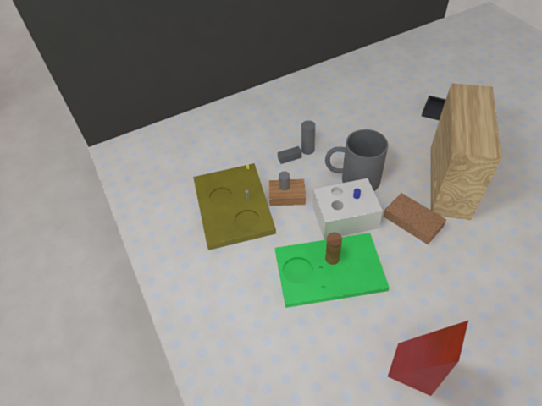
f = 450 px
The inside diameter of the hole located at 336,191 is 2.1cm.
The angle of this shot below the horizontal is 52°.
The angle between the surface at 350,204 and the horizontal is 0°.
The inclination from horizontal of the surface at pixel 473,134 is 0°.
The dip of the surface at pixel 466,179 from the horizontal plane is 90°.
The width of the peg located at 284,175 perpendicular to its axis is 2.2cm.
